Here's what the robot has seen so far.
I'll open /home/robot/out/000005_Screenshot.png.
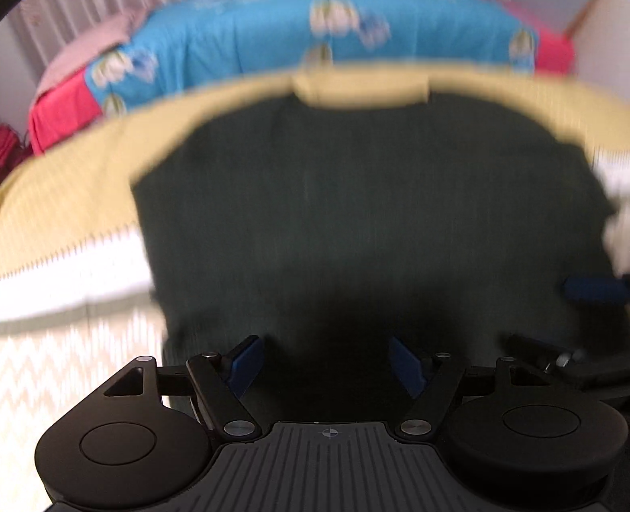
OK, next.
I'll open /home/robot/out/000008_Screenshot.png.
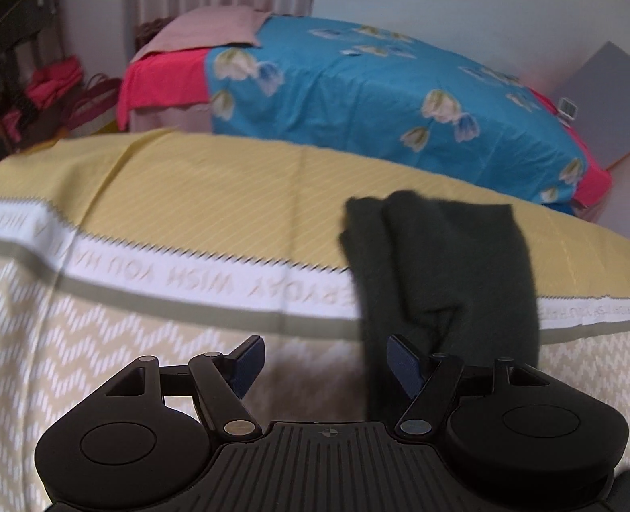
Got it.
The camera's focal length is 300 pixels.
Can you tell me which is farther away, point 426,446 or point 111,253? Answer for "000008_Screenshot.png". point 111,253
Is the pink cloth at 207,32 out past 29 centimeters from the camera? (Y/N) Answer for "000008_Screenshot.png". Y
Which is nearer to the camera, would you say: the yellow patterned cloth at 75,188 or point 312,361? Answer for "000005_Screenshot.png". Point 312,361, by the look of it.
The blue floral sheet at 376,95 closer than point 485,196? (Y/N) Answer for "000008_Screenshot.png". N
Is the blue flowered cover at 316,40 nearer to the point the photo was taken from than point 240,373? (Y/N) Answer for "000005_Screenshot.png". N
